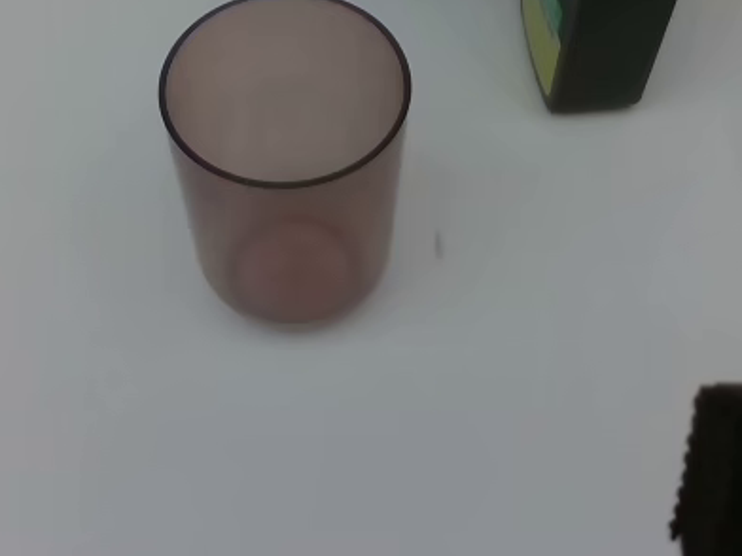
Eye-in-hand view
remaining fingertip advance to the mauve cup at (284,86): 238 millimetres
